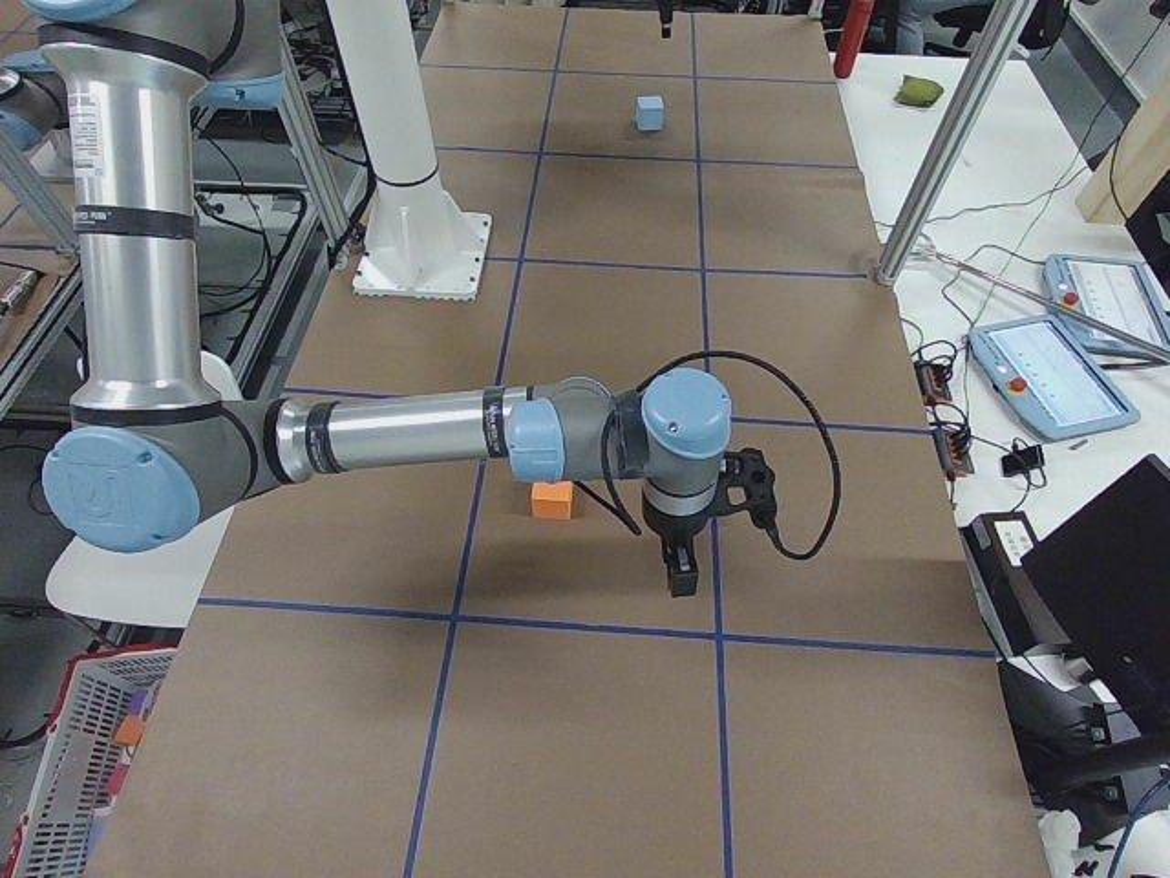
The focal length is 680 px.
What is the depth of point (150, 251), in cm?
55.9
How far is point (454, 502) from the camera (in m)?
1.14
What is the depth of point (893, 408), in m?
1.25
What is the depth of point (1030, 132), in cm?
197.2
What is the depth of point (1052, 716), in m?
1.00
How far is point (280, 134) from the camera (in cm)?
124.5
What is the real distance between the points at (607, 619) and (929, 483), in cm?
60.3
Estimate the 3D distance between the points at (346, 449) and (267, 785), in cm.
51.2
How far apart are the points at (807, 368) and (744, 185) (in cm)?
58.1
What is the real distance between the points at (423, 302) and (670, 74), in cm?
110.5
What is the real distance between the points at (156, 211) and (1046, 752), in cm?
128.9
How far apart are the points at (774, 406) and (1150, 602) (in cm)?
60.2
